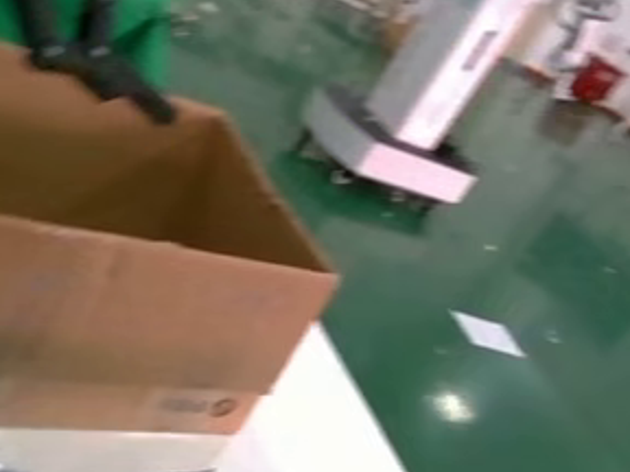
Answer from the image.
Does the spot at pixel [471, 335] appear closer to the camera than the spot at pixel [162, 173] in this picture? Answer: no
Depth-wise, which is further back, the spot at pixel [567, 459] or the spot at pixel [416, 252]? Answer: the spot at pixel [416, 252]
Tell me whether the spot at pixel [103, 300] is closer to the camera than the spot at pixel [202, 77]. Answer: yes
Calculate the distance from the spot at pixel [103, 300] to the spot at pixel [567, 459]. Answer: 8 feet
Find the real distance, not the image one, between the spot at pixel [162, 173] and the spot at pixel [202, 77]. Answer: 10 feet
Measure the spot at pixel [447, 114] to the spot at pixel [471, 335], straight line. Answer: 3 feet
